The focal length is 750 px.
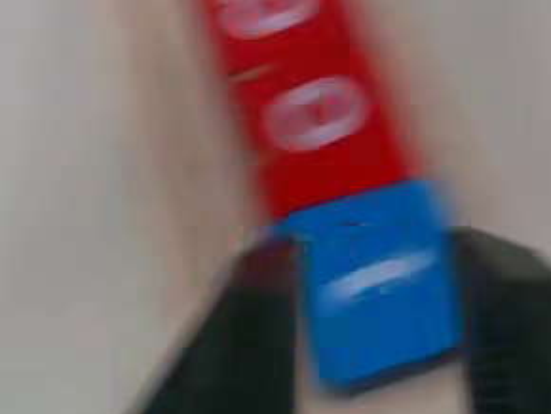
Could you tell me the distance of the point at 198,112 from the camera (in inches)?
5.95

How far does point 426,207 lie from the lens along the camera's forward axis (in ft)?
0.391

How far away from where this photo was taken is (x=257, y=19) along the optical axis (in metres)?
0.139

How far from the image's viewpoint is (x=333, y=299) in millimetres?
115

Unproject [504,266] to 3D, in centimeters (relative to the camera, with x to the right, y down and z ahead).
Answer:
(2.5, 0.6, 7.9)

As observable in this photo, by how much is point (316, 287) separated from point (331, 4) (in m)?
0.055

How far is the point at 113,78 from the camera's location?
0.153 metres

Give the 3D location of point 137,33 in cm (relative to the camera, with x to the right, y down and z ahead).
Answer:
(-2.8, -3.6, 15.6)

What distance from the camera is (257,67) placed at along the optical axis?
13.5 centimetres

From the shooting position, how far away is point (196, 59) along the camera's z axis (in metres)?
0.154

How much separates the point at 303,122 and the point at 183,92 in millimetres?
35

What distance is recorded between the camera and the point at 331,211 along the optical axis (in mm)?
120

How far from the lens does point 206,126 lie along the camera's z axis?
15.0cm

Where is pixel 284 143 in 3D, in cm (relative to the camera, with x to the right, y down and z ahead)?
(0.2, -1.1, 12.6)
